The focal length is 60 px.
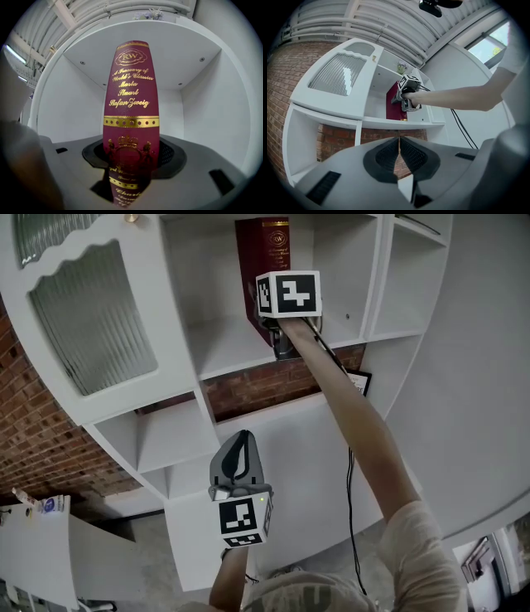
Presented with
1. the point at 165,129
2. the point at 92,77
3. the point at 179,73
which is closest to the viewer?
the point at 179,73

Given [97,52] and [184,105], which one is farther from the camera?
[184,105]

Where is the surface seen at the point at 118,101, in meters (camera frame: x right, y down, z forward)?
(-0.016, -0.002, 0.066)

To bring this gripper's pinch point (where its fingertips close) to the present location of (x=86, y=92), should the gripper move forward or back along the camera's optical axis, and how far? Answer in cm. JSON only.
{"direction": "forward", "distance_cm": 8.3}

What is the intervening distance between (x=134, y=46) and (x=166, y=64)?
10.2 cm

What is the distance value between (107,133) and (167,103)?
0.256 m

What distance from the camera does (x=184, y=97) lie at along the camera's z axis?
219 mm

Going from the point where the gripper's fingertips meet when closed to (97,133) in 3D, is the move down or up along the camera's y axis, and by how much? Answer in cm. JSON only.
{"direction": "down", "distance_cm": 8.3}

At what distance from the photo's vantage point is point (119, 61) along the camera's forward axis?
7.4 cm

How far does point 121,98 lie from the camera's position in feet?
0.215

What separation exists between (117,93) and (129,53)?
6.1 centimetres

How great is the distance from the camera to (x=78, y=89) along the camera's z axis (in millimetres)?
156

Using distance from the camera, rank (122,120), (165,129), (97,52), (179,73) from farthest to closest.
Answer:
(165,129)
(179,73)
(97,52)
(122,120)

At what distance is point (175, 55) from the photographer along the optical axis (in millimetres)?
101

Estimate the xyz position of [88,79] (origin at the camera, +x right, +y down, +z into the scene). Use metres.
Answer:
(-0.164, -0.091, 0.195)

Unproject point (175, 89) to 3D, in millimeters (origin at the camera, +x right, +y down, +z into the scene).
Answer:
(195, -64, 248)

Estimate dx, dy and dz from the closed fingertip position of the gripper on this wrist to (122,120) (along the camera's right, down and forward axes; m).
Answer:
(-0.003, -0.035, -0.043)

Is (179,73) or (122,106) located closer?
(122,106)

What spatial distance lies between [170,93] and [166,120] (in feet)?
0.388

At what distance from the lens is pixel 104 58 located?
12.6 centimetres

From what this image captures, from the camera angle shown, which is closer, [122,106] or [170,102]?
[122,106]

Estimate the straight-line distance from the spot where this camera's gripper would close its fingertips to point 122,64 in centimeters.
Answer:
10.9

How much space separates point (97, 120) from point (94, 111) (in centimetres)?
4.8

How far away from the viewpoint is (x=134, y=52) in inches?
2.94

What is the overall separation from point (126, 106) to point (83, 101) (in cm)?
19.9

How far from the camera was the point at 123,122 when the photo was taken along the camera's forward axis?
63mm

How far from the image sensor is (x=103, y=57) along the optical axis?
12.2 cm
